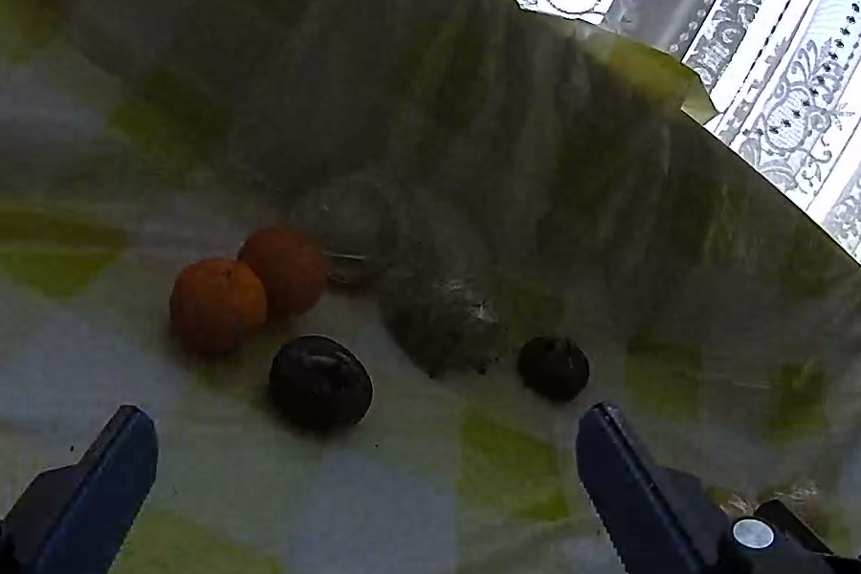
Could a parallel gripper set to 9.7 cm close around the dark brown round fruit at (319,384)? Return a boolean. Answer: True
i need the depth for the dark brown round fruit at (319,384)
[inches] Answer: 8.4
